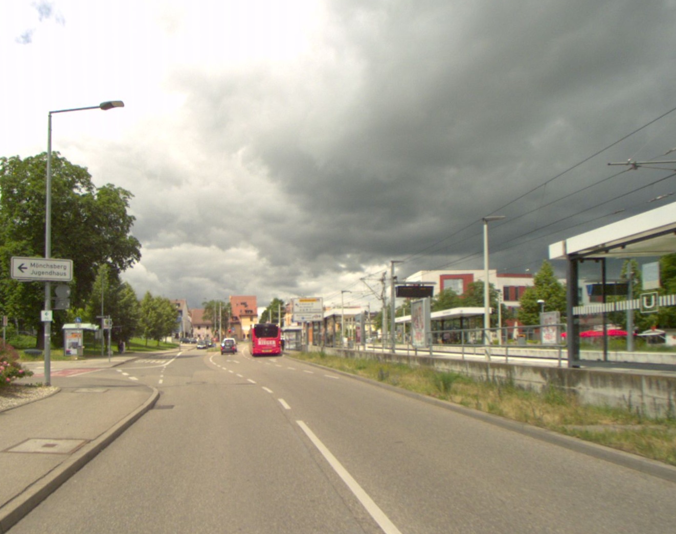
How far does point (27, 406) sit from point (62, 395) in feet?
7.63

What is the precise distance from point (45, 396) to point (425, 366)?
42.1ft

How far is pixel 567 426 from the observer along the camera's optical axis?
25.6ft

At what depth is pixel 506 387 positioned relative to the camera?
480 inches

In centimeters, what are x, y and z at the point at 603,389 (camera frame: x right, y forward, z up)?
(459, 947, -229)

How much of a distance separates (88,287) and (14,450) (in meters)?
41.0

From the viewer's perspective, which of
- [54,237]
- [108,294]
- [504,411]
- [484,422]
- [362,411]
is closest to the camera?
[484,422]

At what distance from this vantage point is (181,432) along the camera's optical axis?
25.5 feet

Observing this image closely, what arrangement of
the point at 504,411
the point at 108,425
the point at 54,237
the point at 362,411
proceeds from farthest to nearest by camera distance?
the point at 54,237 → the point at 362,411 → the point at 504,411 → the point at 108,425

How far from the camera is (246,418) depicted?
367 inches

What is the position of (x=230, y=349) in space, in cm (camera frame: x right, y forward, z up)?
(-1197, 4926, -890)

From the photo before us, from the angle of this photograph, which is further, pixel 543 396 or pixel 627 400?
pixel 543 396

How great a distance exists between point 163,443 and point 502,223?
11.0m

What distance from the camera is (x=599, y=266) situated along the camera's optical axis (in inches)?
422

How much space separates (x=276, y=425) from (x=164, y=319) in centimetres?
6553

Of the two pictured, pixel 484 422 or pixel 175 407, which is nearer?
pixel 484 422

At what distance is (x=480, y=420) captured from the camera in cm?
880

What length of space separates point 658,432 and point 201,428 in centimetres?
732

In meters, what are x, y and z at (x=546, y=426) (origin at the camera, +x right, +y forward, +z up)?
(3.25, 8.20, -2.64)

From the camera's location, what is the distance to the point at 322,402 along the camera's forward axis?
11.7 meters

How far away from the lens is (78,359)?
29679mm

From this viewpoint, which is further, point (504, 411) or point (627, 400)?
point (504, 411)

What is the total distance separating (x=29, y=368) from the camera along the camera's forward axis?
22.4 meters
